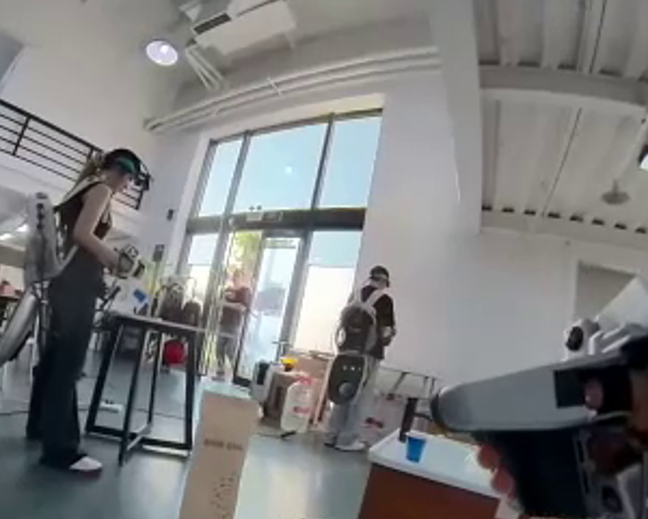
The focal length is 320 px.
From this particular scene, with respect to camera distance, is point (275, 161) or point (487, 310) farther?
point (275, 161)

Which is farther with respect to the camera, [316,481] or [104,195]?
[316,481]

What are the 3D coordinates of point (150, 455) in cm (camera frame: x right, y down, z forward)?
(-96.3, 101.7, 140.6)

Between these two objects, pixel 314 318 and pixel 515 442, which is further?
pixel 314 318

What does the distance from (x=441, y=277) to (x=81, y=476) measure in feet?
11.423

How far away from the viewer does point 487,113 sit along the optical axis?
2162mm

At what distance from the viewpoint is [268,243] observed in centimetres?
507.2

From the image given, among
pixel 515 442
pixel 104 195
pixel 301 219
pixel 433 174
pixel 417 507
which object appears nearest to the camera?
pixel 515 442

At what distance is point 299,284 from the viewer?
4.558 metres

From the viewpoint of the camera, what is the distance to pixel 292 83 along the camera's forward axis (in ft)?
16.639

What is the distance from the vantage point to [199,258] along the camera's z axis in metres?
5.546

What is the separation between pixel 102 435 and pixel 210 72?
609.0cm

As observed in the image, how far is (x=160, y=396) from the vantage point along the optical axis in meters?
2.716

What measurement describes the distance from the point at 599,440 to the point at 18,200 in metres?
6.496

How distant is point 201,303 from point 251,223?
154.1 cm

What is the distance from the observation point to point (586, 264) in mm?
2981

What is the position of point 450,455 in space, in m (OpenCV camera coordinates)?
(0.461, 0.655, 0.960)

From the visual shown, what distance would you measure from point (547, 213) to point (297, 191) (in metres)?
3.382

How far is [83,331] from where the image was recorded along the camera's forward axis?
4.075 ft

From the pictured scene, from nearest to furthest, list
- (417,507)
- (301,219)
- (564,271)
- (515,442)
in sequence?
(515,442) → (417,507) → (564,271) → (301,219)

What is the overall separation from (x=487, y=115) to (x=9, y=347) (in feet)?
10.058

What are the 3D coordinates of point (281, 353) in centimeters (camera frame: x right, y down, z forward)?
(-57.0, 124.9, 424.2)

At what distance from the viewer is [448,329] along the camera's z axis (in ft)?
10.608
